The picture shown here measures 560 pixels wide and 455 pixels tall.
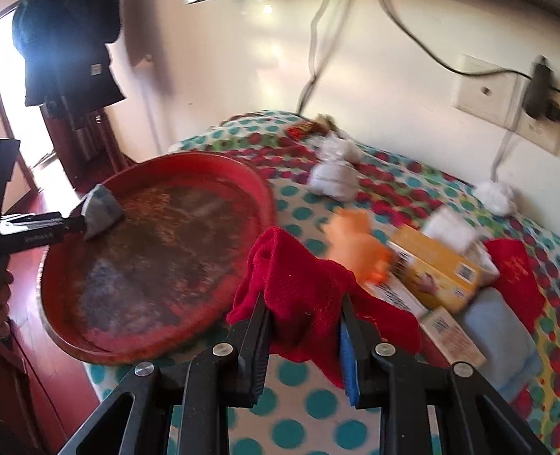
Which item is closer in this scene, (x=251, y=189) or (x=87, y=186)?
(x=251, y=189)

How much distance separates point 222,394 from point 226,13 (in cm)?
67.9

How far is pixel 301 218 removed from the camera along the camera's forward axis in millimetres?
313

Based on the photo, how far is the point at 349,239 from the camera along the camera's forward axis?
8.68 inches

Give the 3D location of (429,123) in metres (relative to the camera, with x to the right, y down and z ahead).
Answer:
(0.228, -0.165, 0.337)

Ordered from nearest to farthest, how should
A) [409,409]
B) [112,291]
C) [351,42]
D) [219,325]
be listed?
[409,409] < [219,325] < [112,291] < [351,42]

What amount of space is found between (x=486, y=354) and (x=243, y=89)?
662 millimetres

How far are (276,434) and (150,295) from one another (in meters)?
0.182

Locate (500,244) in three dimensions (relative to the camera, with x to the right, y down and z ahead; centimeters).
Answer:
(22.1, 1.6, 19.6)

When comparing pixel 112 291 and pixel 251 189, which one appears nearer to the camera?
pixel 112 291

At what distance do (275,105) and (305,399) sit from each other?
21.42 inches

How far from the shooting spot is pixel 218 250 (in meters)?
0.285

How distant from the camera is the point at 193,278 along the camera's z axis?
0.259m

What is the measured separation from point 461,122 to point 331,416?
0.402m

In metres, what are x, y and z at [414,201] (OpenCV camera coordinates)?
(0.182, -0.037, 0.323)

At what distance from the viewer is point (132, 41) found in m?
0.804

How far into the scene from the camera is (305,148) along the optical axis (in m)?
0.432

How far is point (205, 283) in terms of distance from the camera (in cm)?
25.3

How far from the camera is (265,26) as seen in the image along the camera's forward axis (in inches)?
16.57

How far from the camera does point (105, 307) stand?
0.770 feet

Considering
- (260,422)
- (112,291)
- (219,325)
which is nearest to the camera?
(260,422)

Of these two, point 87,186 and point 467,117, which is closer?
point 467,117

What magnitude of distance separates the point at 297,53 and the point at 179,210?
357 mm
